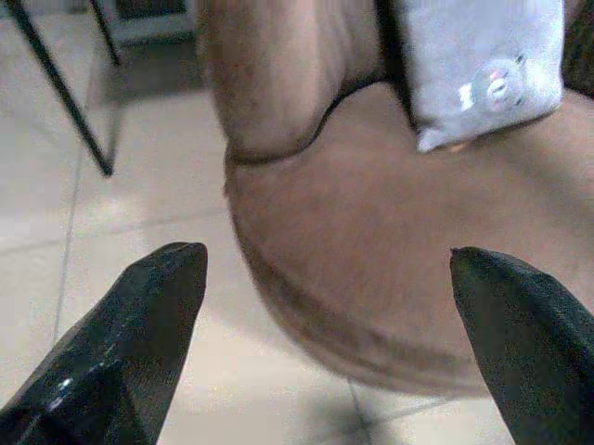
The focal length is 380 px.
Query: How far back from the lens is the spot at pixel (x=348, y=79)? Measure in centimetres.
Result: about 60.8 cm
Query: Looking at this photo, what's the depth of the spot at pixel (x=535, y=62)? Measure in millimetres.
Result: about 493 mm
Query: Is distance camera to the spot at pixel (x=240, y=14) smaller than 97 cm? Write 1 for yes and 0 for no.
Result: 1
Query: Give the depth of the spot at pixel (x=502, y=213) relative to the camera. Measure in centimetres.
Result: about 45.4 cm
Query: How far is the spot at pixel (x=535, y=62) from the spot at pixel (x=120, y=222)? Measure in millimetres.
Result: about 889 mm
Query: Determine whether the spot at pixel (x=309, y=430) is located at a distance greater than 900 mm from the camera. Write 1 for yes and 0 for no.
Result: 0
